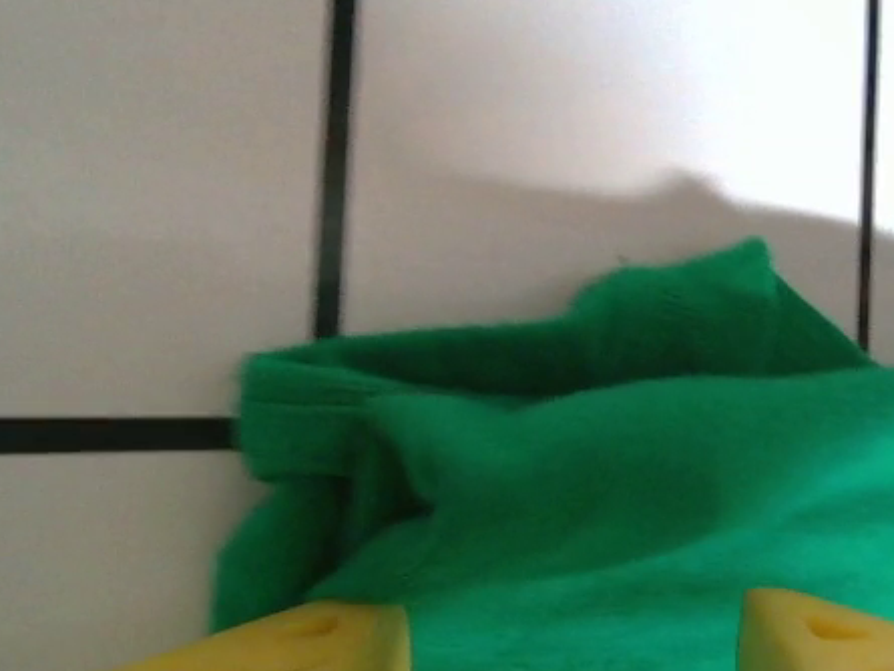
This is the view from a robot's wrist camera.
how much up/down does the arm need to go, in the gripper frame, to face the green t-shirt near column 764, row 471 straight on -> Looks like 0.5 inches up.
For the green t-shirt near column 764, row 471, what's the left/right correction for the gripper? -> About 1.0 inches to the right.
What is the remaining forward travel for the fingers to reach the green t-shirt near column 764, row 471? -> 0.5 inches from the fingertips.
